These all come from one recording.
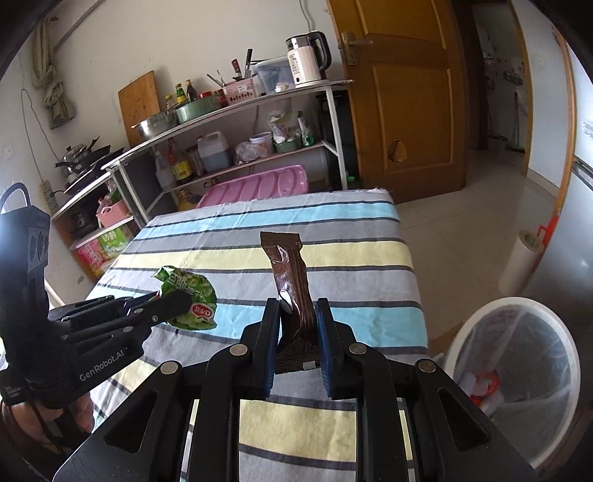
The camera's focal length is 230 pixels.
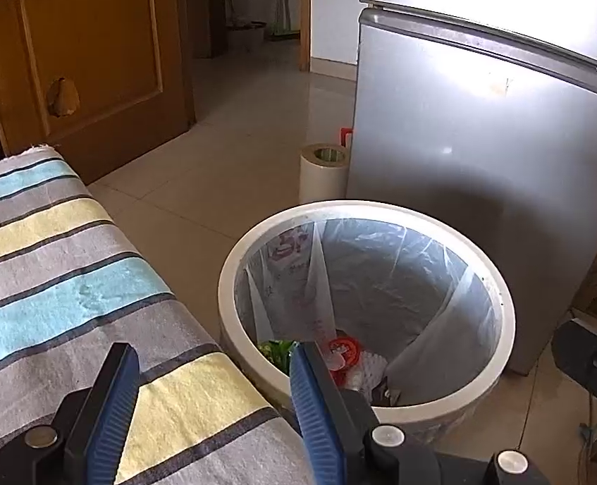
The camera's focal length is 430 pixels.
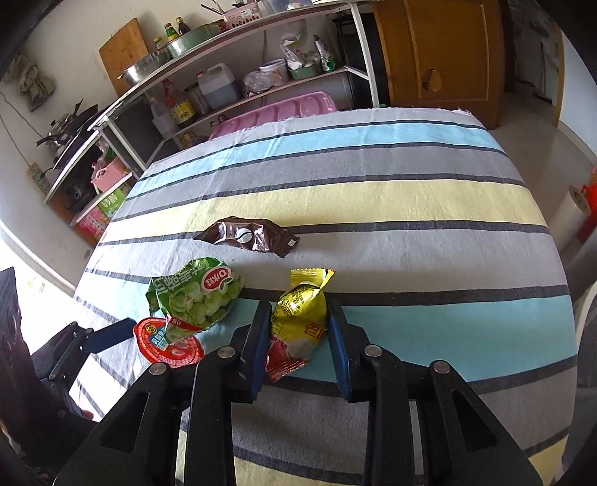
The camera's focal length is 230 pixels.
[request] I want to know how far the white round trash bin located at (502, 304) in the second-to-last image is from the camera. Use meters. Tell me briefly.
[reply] About 0.329 m from the camera.
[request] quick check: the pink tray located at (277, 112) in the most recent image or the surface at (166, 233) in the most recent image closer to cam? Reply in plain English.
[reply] The surface at (166, 233) in the most recent image, it seems.
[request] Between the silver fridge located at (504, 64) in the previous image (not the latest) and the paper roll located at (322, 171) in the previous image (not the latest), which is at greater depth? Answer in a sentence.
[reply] The more distant is the paper roll.
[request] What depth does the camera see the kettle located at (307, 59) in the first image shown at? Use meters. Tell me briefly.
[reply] Roughly 0.652 m.
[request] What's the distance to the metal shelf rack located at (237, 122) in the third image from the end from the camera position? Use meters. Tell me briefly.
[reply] 1.171 m or so.
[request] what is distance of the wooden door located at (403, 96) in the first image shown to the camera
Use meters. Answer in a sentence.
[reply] I'd say 0.865 m.
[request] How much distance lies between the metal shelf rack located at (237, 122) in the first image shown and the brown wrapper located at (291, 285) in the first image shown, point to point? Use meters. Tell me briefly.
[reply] Estimated: 1.343 m.
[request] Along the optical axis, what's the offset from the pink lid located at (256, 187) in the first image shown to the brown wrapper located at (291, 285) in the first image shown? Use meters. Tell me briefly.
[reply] Looks like -0.894 m.
